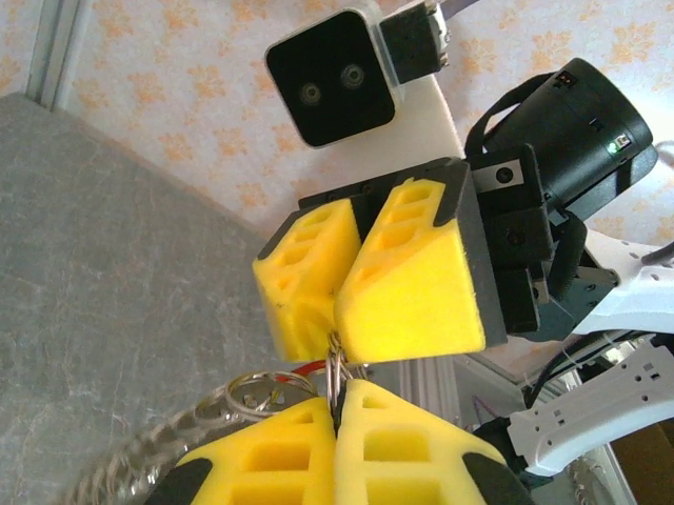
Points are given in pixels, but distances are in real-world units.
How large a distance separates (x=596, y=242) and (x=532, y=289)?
0.182m

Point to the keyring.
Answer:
[334, 368]

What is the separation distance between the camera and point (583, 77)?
7.63 inches

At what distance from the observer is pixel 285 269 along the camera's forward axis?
116 millimetres

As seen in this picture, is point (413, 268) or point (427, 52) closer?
point (413, 268)

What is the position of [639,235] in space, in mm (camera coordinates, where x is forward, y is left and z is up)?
(671, -504, 30)

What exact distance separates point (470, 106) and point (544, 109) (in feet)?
1.367

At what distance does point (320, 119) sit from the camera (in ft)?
0.547

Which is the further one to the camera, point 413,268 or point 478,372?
point 478,372

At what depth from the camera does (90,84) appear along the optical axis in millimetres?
624

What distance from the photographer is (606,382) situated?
1.436 feet

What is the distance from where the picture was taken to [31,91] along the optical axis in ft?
1.981

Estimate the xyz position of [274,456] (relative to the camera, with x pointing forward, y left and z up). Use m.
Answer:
(0.069, 0.010, -0.034)

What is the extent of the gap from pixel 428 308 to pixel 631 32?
2.018ft

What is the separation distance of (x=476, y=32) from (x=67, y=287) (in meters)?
0.579

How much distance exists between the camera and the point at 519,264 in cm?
15.4

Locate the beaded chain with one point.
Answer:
(126, 458)

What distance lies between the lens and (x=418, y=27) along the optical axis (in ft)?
0.487
